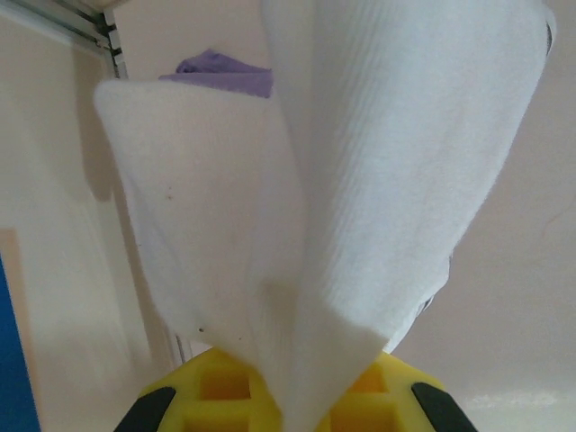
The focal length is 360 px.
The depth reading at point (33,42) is 0.37 m.
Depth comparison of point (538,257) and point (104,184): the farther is point (104,184).
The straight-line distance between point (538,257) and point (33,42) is 0.53 m.
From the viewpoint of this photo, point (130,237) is 0.43 m away.
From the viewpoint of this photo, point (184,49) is 0.38 m away.
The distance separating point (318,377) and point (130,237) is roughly 0.42 m.
